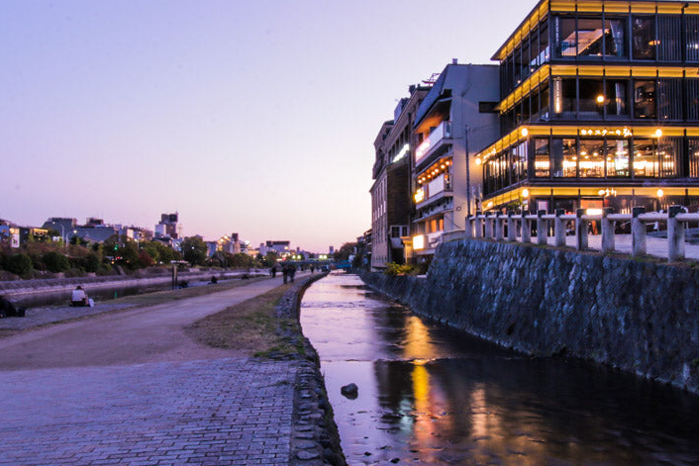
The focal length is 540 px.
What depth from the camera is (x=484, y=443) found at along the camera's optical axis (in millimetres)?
7517

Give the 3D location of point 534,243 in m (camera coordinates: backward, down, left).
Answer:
(-18.55, 0.38, -6.40)

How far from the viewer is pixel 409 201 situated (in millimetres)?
60750

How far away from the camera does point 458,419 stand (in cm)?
887

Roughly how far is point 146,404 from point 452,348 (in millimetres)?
11366

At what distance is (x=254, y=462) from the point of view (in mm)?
5043

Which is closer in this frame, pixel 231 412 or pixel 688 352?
pixel 231 412

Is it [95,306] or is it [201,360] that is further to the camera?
[95,306]

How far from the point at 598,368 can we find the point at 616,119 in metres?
23.6

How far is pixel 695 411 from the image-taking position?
330 inches

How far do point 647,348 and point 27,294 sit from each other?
210 ft

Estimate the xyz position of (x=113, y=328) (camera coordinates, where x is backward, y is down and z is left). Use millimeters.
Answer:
(-16962, 2933, 7190)

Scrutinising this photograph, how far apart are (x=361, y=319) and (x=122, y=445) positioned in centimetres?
2187

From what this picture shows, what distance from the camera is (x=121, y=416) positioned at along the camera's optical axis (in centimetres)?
672

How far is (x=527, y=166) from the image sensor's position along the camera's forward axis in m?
30.8

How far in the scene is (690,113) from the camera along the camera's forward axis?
31101 millimetres

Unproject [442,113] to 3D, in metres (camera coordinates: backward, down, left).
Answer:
(-44.78, -9.93, -7.70)

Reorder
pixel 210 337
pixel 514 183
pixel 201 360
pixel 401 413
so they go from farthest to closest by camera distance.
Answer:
pixel 514 183 → pixel 210 337 → pixel 201 360 → pixel 401 413

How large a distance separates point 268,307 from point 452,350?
12.3 m

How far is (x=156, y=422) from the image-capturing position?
636 centimetres

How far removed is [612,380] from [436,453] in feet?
18.6

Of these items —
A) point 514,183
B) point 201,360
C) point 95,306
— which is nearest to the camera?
point 201,360

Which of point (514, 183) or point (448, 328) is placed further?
point (514, 183)
